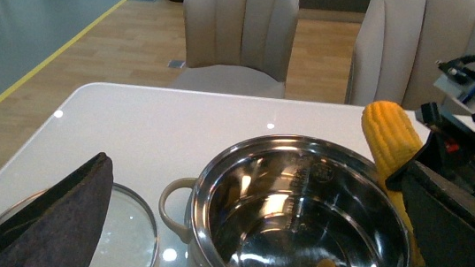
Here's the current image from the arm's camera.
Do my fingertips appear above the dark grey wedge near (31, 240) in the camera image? yes
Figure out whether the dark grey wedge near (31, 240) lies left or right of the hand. left
